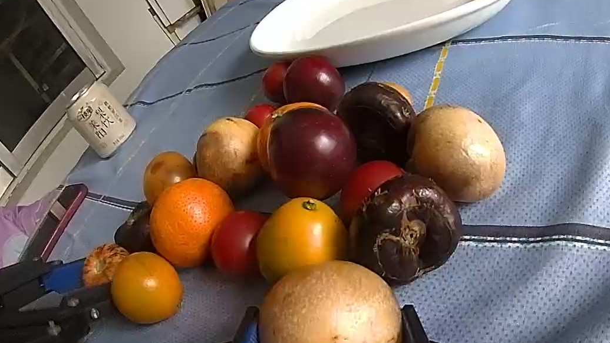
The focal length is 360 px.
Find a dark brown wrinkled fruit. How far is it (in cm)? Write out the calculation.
Pixel: (406, 228)
Endpoints: (367, 198), (442, 263)
Size in pixels = √((442 − 367)² + (263 − 198)²) = 99 px
True size ≈ 3.6 cm
Depth = focal length × true size ÷ size in pixels = 360 × 3.6 ÷ 99 = 13.1 cm
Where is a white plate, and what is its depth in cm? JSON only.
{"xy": [403, 2], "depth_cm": 29.8}
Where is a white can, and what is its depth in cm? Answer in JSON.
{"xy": [95, 111], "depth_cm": 34.8}
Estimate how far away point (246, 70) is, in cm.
35.1
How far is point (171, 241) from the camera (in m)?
0.166
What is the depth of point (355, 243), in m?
0.129
